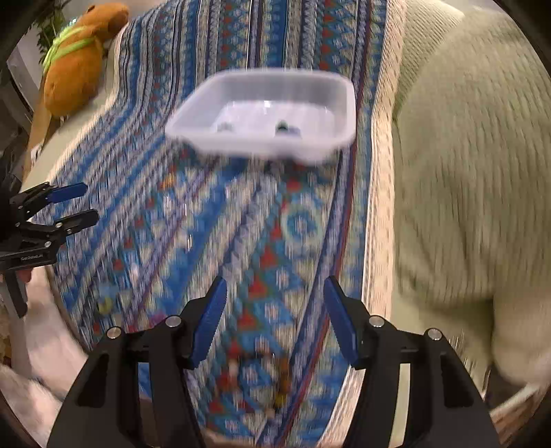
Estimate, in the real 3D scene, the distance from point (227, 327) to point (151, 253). 14.5 cm or so.
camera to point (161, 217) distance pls Somewhere near 27.8 cm.
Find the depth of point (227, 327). 19.9 cm, roughly.
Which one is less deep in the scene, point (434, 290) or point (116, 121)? The nearer one is point (434, 290).
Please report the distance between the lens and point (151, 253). About 25.1 cm from the camera.
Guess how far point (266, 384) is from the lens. 16.7 cm or so.
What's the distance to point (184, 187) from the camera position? Looks like 30.1 cm.
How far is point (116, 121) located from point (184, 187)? Straight line: 40.2 cm.
